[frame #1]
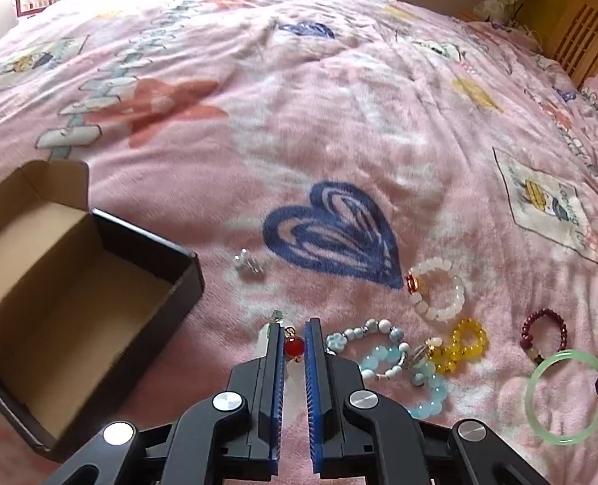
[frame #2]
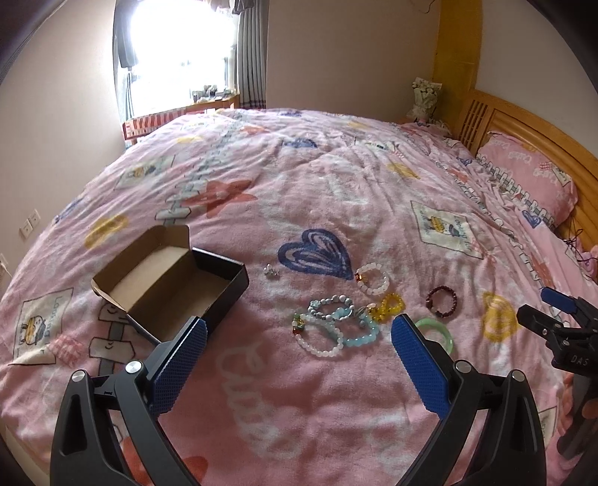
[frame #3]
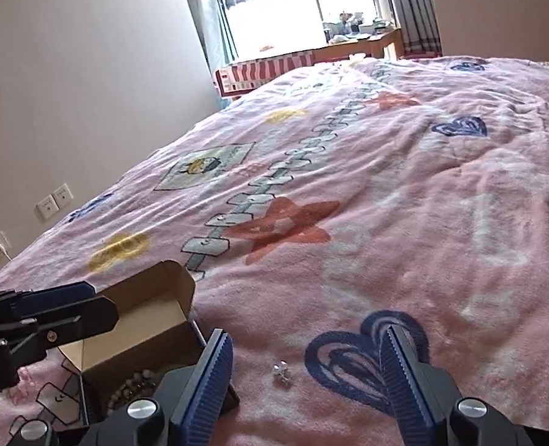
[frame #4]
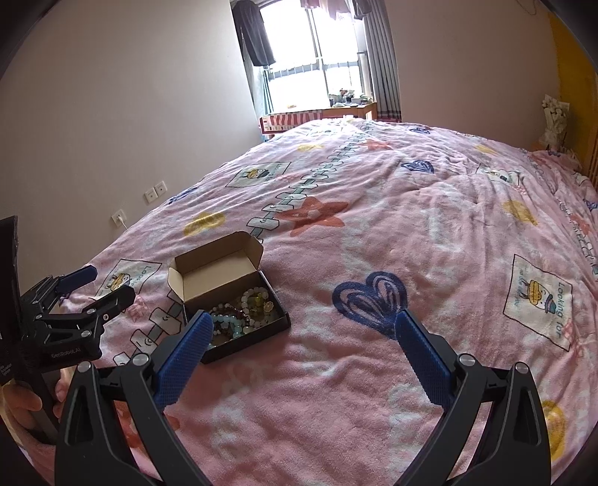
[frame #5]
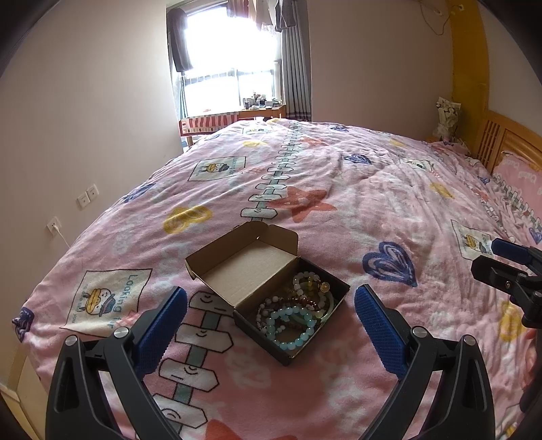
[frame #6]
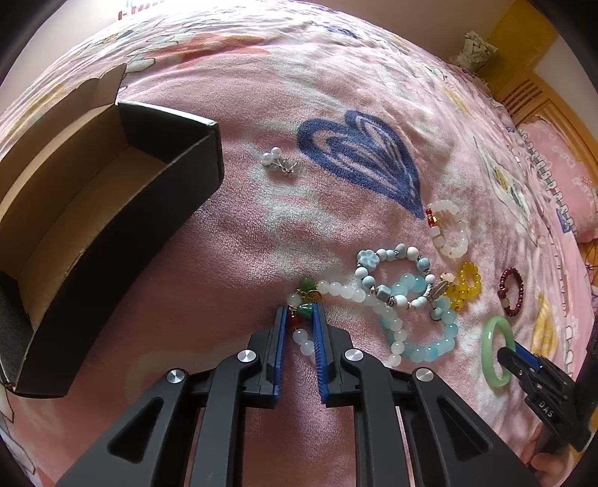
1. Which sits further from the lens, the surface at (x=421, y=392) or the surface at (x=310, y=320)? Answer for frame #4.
the surface at (x=310, y=320)
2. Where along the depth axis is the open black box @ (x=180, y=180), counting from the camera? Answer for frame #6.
82 millimeters
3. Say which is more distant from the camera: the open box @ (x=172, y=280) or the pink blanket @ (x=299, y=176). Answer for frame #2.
the pink blanket
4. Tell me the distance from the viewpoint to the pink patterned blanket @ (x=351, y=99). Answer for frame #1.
461 millimeters
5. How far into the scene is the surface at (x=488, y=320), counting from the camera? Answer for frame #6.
160 millimeters
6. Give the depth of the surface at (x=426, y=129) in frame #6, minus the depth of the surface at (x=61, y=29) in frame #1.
-297 millimeters
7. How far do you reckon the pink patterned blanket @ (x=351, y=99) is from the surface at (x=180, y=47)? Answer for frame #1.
294 millimeters
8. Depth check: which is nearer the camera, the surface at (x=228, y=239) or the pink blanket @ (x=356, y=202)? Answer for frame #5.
the surface at (x=228, y=239)
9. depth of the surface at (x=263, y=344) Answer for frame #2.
272 millimeters
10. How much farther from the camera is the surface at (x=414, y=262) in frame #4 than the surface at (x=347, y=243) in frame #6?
226 millimeters
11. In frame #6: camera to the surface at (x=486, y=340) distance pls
150 millimeters
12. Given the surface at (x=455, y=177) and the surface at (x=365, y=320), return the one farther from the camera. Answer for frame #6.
the surface at (x=455, y=177)
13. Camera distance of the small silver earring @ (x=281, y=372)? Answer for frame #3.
344 millimeters
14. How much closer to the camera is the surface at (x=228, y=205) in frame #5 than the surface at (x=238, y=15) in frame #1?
125 millimeters
